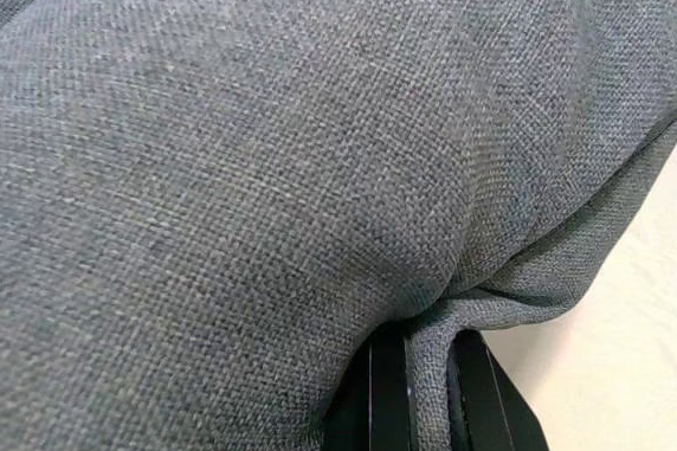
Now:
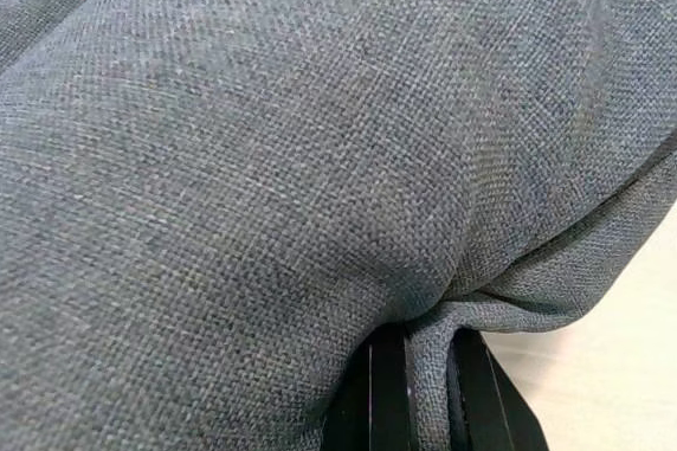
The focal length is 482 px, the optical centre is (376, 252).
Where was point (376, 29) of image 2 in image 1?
moved
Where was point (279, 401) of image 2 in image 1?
moved
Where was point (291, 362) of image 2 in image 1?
moved
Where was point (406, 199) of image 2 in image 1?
moved
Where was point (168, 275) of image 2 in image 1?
moved
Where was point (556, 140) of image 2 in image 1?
moved
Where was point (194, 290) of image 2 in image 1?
moved
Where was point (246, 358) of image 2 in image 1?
moved
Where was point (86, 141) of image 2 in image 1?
moved
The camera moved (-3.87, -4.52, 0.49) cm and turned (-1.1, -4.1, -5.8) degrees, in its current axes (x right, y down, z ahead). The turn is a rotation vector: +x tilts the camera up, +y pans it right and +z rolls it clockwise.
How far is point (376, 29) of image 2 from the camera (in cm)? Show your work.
Same point in image 1: it moved, so can't triangulate
Depth by eye ≈ 6.5 cm
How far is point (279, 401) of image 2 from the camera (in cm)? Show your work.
Same point in image 1: it moved, so can't triangulate
Depth by eye ≈ 6.8 cm
